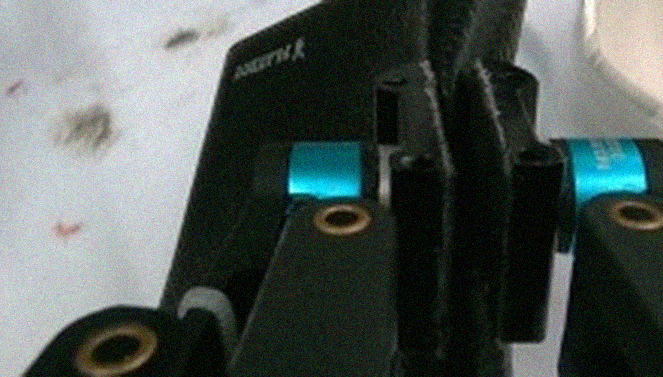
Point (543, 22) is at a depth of 0.286 m.
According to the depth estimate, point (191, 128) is 0.290 m from the camera.
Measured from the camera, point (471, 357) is 0.098 m away.
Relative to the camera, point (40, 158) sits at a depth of 0.289 m.
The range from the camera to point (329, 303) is 0.062 m.
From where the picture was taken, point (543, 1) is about 0.296 m away.
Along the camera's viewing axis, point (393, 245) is 0.070 m out.
